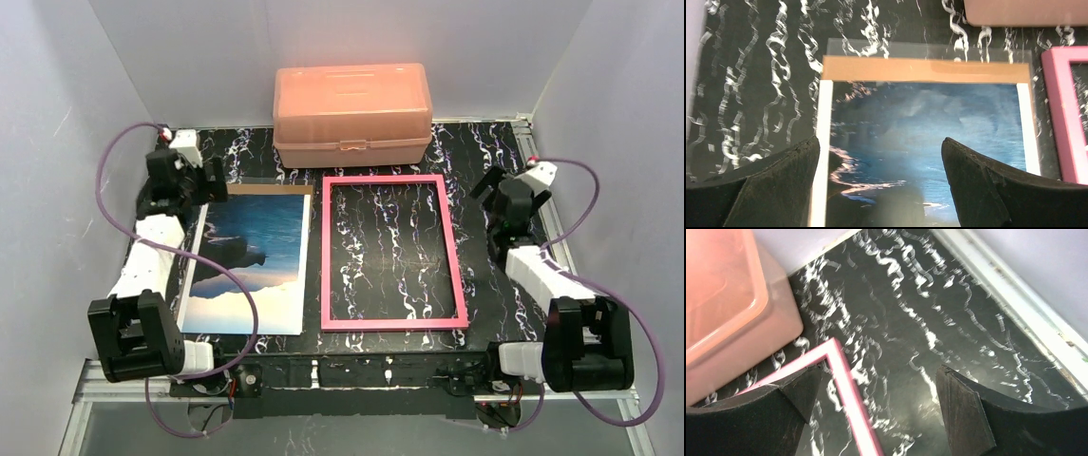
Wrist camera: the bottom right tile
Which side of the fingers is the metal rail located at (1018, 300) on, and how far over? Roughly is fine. Right by 201 mm.
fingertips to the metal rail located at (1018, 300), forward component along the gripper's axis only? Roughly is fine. About 156 mm.
